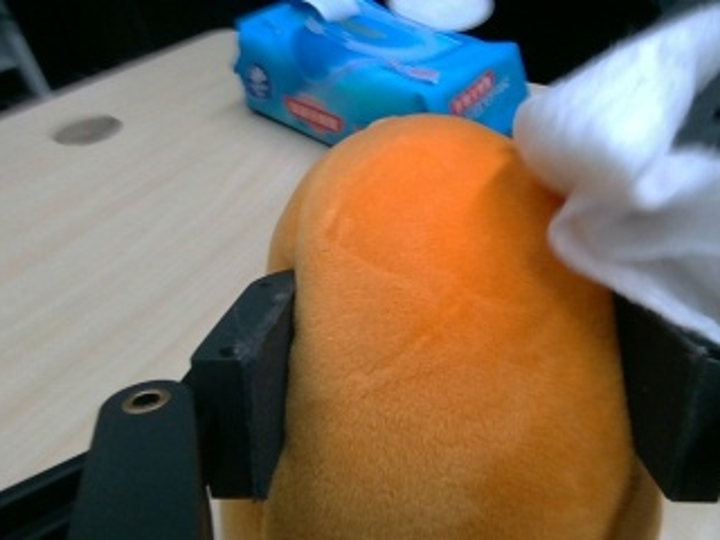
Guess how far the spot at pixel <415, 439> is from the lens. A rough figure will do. About 0.08m
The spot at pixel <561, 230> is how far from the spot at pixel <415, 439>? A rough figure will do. About 0.04m
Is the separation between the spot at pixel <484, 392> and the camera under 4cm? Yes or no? No
